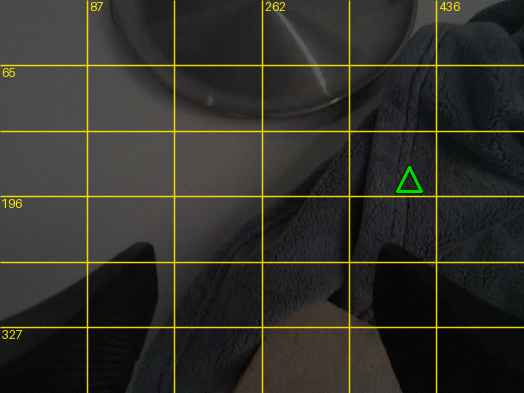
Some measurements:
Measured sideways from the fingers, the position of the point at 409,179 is 3.4 inches to the right.
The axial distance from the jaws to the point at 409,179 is 4.6 inches.
